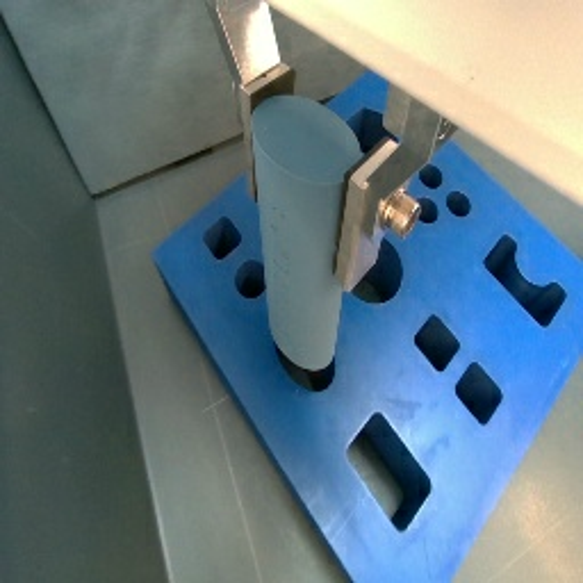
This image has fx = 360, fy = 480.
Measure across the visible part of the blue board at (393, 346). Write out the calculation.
True size ≈ 23.8 cm
Edges: (257, 435), (557, 241)
Size in the image = √((557 - 257)² + (435 - 241)²) = 357 px
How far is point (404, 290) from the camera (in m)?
0.240
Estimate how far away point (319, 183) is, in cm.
11.3
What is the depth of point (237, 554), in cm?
22.6
